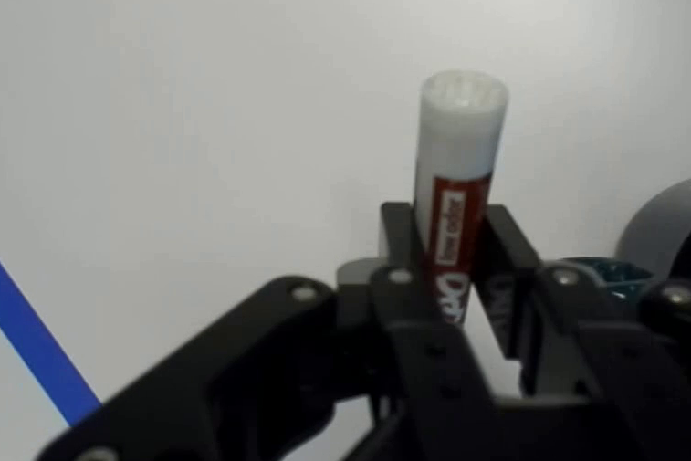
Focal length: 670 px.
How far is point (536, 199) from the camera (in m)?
0.309
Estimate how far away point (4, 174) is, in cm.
35.5
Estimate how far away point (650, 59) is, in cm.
30.1
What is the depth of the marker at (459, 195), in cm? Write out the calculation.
Physical size ≈ 1.6 cm
Edges: (415, 187), (486, 201)
Apparent size = √((486 − 415)² + (201 − 187)²) = 72 px
Distance = focal length × physical size / apparent size = 670 × 1.6 / 72 = 14.9 cm
